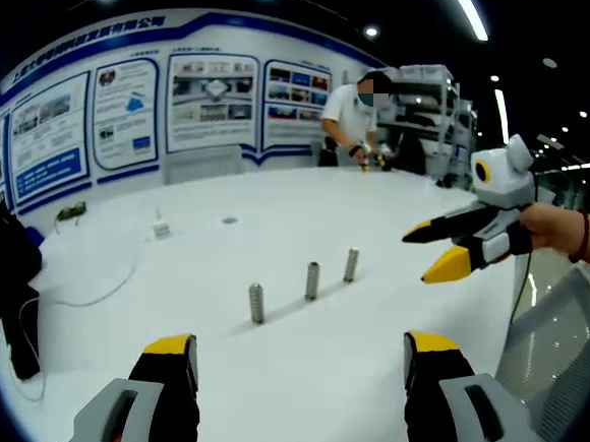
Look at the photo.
proximity winner the spot at (188, 146) vs the standing person at (355, 119) = The standing person at (355, 119)
the spot at (122, 222) camera distance = 503 millimeters
the spot at (284, 298) observed depth = 286 millimeters
the spot at (306, 146) distance from viewpoint = 2645 millimeters
farther from camera (the spot at (204, 221) vs the spot at (266, 154)) = The spot at (266, 154)
camera-to-spot at (348, 272) distance = 321 millimeters
dist the standing person at (355, 119) to the spot at (188, 146) = 1548 millimeters
Distance (the spot at (204, 221), the spot at (306, 146)) = 2358 millimeters
